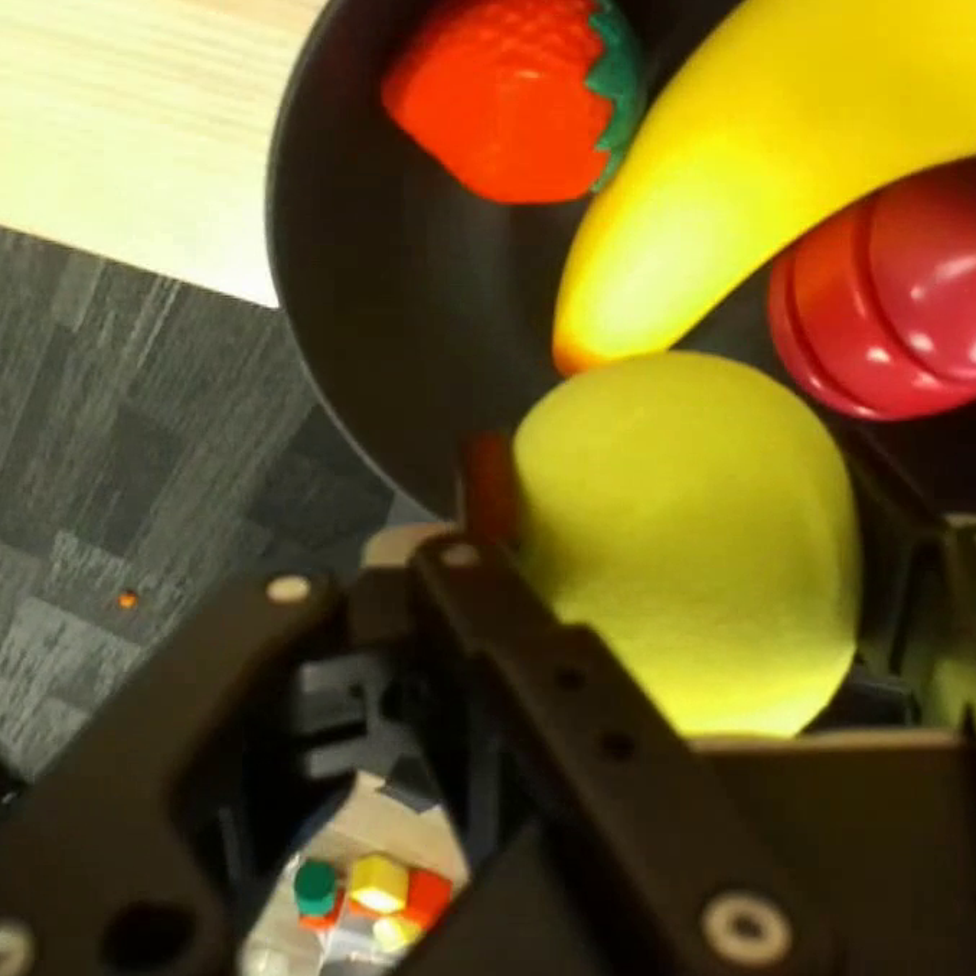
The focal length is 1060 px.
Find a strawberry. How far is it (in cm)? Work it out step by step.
Position in the image: (512, 88)
Edges: (441, 5), (616, 162)
Apparent span = √((616 - 441)² + (162 - 5)²) = 235 px
Physical span ≈ 4.3 cm
Distance = focal length · physical span / apparent span = 1060 · 4.3 / 235 = 19.4 cm
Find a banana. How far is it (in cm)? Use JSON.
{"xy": [914, 75], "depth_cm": 14.2}
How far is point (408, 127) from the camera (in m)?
0.205
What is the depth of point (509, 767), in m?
0.093
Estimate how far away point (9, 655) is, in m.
1.859
